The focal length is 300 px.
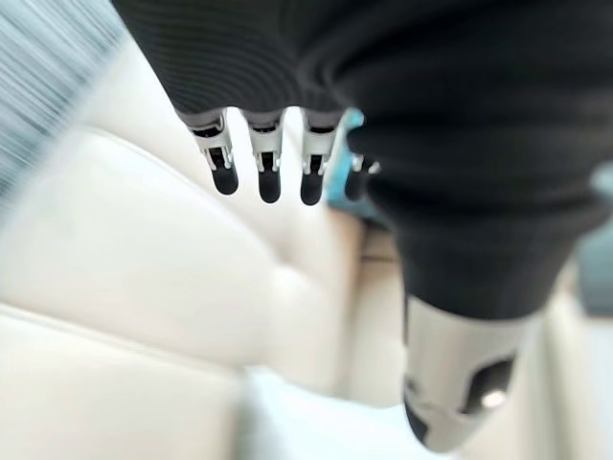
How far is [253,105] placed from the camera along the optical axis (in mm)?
84

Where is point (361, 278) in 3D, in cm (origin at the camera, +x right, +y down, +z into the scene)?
(12.3, 7.5, 75.1)

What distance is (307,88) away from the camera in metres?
0.074

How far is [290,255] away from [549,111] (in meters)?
0.491

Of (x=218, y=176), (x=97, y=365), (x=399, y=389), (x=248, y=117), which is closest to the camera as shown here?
(x=248, y=117)

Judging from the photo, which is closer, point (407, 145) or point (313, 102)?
point (407, 145)

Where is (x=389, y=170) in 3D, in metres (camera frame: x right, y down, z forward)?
(0.016, -0.016, 0.062)

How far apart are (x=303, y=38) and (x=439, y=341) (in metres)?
0.070

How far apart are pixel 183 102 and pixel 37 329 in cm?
26.5

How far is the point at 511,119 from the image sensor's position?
0.048 metres

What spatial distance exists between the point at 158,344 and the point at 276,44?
0.337 metres

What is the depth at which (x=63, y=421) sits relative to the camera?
9.89 inches

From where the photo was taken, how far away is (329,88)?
0.218ft

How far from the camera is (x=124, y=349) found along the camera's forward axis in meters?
0.293

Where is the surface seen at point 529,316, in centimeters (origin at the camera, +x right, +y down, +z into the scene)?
(4.7, 1.5, 6.5)

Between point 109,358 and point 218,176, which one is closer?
point 218,176

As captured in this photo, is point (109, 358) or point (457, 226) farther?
point (109, 358)

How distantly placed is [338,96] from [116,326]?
1.025 feet

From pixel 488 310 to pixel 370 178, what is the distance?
1.50 inches

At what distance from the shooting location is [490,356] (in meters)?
0.068

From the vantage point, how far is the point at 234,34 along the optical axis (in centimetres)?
6.1

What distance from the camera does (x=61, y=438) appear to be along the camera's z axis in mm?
250

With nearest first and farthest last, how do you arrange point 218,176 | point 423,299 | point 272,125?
point 423,299
point 272,125
point 218,176
